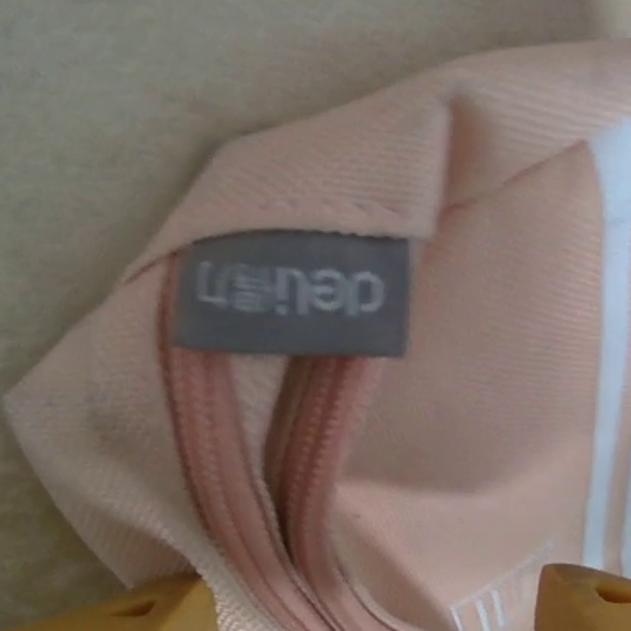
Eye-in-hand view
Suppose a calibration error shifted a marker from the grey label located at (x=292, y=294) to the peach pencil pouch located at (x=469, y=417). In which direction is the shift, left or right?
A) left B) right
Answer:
B
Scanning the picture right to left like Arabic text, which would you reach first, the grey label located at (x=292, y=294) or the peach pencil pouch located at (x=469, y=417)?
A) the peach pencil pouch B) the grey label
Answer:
A
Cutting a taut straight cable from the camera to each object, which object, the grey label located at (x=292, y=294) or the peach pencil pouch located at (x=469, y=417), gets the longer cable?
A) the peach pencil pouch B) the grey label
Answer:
A
